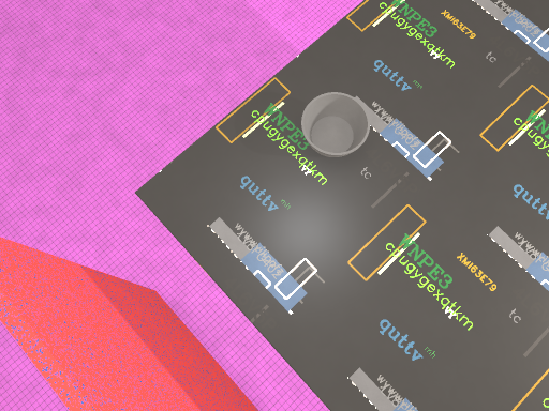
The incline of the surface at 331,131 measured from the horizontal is 0 deg.
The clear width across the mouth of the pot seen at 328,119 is 11.0 cm.
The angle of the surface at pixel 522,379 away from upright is 90 deg.
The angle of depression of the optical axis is 75 deg.
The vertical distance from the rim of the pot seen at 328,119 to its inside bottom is 5.3 cm.
